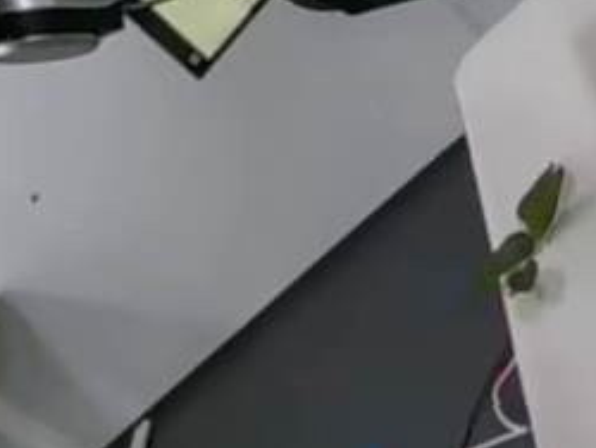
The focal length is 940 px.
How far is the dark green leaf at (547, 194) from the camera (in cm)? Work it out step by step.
True size ≈ 5.7 cm
Edge pixels: (527, 230), (561, 170)
Size in pixels = sqrt((561 - 527)^2 + (230 - 170)^2) = 69 px
Depth = focal length * true size / size in pixels = 940 * 5.7 / 69 = 77.7 cm
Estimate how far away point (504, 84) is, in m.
0.971
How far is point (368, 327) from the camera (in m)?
2.531
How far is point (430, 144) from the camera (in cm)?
279.1
